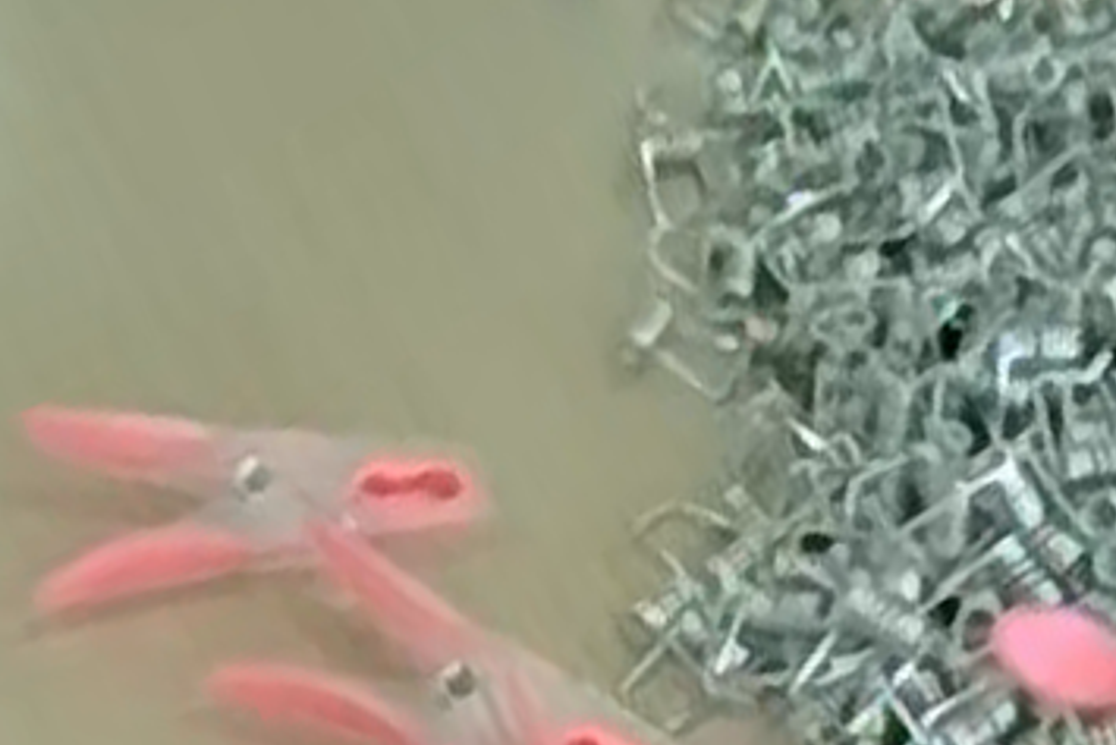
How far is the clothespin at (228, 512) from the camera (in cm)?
40.8
